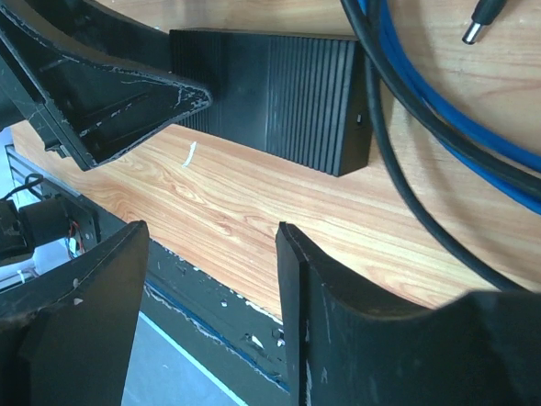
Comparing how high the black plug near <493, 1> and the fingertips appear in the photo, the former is higher.
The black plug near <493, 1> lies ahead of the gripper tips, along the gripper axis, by 6.3 cm.
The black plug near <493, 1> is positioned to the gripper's right.
